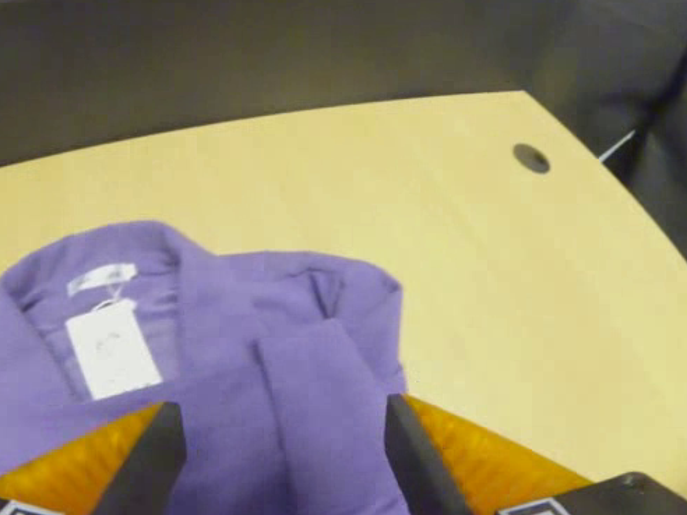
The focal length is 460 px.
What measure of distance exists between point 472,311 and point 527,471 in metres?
0.295

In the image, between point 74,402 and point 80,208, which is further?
point 80,208

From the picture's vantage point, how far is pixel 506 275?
1.381 feet

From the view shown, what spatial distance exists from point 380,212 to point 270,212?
0.349 feet

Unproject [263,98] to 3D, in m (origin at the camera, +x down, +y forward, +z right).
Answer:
(-0.193, 0.443, -0.083)

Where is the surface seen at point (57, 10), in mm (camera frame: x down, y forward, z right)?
(-226, 254, -226)

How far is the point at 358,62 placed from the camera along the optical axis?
1.456 ft

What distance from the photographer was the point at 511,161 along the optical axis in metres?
0.532

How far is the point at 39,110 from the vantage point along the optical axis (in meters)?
0.330

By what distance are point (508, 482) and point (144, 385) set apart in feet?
0.805

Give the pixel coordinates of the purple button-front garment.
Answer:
(232,384)

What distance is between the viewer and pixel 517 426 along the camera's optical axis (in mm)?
328

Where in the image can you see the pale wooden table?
[538, 300]

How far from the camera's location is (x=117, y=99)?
14.21 inches

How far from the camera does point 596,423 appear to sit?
1.117 ft

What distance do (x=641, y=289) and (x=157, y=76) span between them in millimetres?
601

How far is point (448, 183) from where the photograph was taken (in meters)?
0.479

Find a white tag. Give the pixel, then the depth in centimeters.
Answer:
(112,351), 27.8 centimeters

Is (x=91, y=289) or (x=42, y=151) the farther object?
(x=42, y=151)
